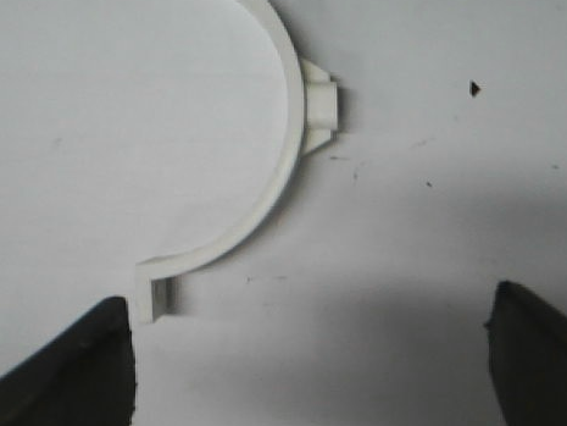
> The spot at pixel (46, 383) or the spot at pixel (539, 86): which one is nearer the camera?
spot at pixel (46, 383)
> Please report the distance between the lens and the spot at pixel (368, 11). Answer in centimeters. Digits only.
23.3
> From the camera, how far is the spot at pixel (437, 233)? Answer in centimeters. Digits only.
23.1
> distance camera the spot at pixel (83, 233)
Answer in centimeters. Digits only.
24.2
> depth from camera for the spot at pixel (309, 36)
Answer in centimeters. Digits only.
23.5
